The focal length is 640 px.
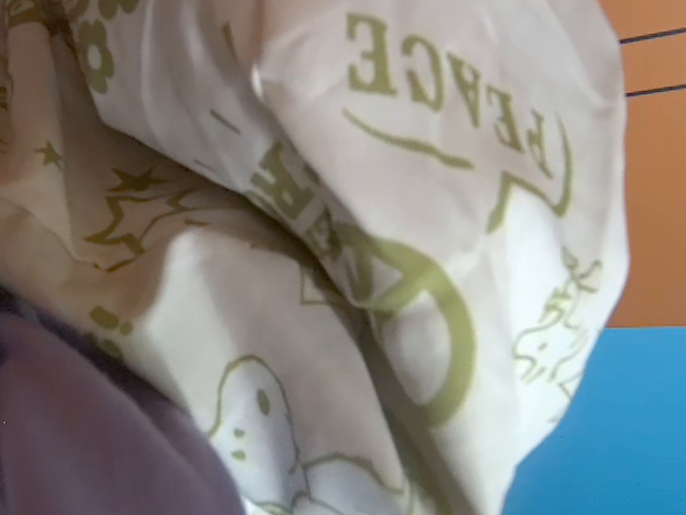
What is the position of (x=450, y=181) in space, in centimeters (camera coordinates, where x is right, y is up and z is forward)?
(1.7, 1.2, 11.1)

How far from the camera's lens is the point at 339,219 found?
0.105 m

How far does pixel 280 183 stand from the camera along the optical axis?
0.355ft

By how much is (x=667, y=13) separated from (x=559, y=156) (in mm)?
349

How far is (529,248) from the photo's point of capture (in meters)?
0.119

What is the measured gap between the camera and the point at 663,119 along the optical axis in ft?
1.501

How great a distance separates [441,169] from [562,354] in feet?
0.148

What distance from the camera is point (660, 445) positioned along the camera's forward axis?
656 mm

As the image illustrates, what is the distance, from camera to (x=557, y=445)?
686mm

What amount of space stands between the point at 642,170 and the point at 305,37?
43.6cm

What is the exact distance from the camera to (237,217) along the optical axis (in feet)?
0.396

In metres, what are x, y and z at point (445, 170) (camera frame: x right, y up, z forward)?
(0.016, 0.014, 0.111)

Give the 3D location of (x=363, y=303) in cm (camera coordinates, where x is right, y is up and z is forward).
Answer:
(0.2, -0.7, 11.0)

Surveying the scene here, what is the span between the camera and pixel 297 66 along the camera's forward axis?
0.331 ft

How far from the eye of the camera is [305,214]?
10.9cm
